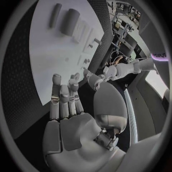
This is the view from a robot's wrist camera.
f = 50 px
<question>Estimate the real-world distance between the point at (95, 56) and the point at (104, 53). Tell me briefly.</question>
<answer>Roughly 0.269 m in a straight line.</answer>
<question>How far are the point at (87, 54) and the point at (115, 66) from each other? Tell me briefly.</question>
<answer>Approximately 0.293 m.</answer>
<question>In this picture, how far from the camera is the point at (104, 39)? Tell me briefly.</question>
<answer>0.319 m, roughly.</answer>
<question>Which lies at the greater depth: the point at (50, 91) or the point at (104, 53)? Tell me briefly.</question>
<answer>The point at (104, 53) is further away.</answer>
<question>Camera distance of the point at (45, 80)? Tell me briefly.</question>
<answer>0.141 m.</answer>
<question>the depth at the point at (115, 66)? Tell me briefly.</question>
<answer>Close to 0.384 m.</answer>
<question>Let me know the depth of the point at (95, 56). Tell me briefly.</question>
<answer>The depth is 0.423 m.</answer>
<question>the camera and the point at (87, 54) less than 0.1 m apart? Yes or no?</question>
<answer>no</answer>
